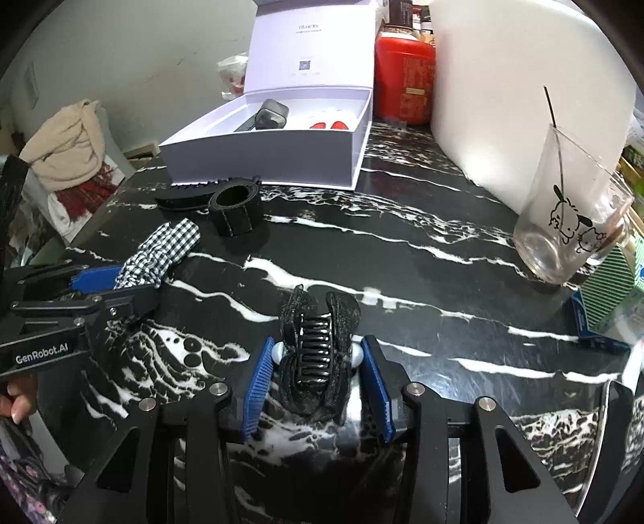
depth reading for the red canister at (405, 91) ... 283 millimetres
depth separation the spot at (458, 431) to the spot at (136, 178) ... 240 millimetres
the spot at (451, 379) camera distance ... 112 millimetres
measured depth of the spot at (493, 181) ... 202 millimetres
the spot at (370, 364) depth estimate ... 96 millimetres
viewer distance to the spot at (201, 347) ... 132 millimetres
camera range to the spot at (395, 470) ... 86 millimetres
